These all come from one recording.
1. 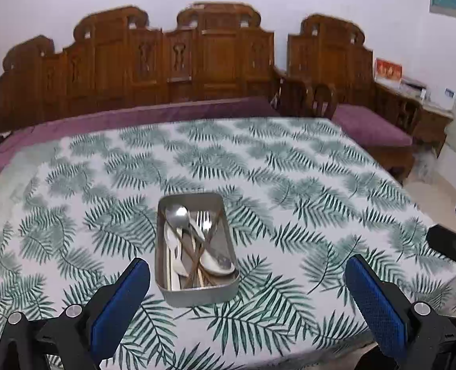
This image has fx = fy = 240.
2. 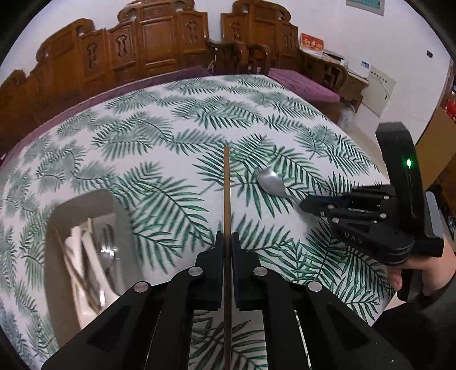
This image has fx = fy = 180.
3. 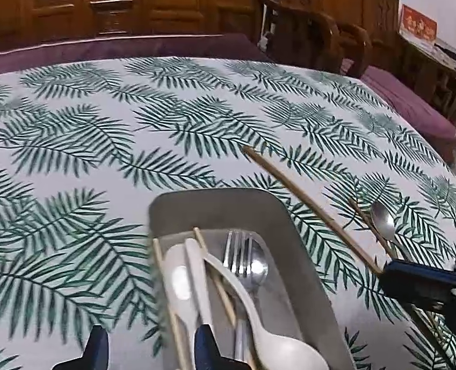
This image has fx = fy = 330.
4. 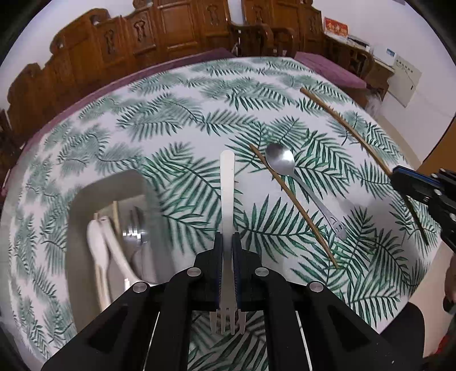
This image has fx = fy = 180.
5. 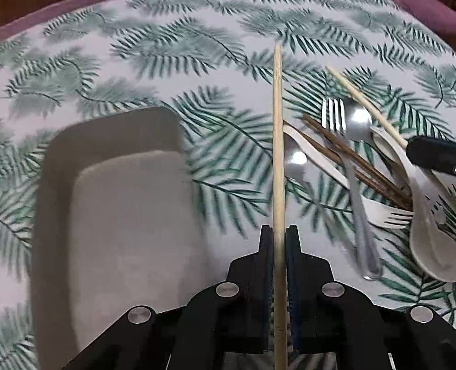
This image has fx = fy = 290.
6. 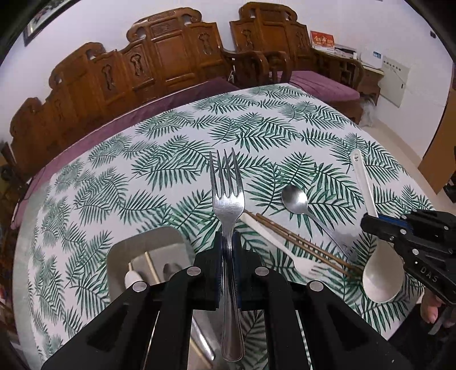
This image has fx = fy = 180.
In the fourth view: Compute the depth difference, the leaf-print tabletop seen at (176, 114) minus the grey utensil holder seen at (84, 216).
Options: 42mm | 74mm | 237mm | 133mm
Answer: 133mm
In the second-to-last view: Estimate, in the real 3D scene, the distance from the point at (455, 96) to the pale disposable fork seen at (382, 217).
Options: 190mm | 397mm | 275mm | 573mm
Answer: 275mm
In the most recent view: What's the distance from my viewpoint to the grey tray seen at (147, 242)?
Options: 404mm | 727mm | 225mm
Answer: 225mm
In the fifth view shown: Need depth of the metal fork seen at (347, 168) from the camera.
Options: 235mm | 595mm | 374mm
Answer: 235mm
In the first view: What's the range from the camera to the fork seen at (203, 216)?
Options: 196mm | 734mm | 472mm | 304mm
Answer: 472mm
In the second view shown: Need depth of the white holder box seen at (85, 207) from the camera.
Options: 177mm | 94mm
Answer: 177mm
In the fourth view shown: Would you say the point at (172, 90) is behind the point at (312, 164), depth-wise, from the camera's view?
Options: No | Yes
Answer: Yes
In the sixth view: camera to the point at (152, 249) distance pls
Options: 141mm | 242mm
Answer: 242mm
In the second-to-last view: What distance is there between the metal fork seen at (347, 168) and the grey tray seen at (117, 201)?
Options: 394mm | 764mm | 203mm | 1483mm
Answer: 203mm
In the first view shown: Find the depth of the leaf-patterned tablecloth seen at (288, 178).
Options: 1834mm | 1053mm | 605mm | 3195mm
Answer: 605mm
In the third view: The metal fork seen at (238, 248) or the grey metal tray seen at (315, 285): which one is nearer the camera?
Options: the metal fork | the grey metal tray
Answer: the grey metal tray
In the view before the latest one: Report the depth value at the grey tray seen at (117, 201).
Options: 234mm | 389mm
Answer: 234mm
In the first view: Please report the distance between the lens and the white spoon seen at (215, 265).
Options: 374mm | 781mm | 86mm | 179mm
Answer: 374mm
